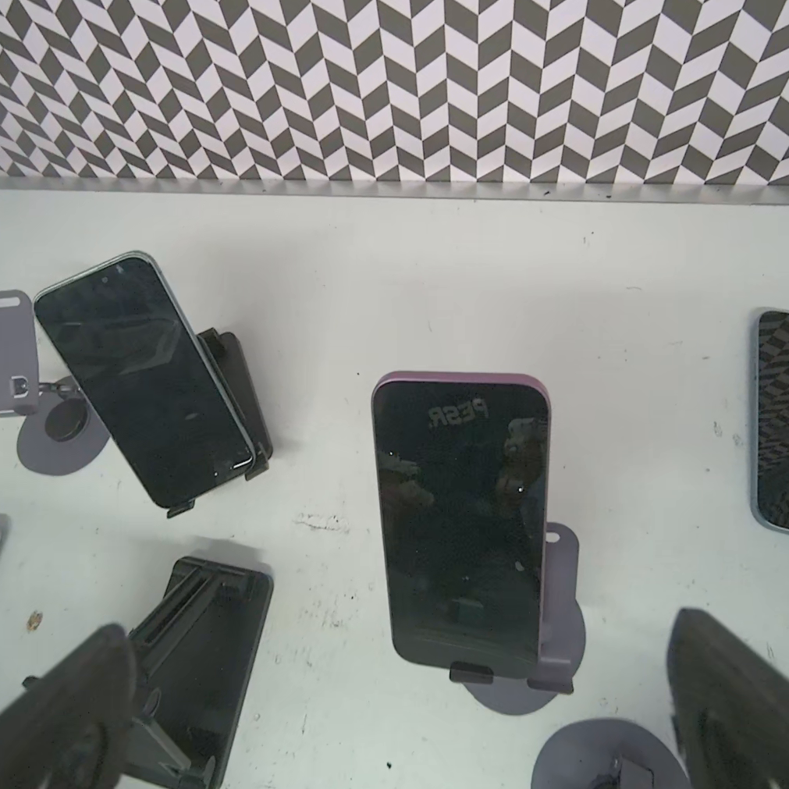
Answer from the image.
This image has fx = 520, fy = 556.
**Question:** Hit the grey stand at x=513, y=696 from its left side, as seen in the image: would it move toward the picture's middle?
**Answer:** no

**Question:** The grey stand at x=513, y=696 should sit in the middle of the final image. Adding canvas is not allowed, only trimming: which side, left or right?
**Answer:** left

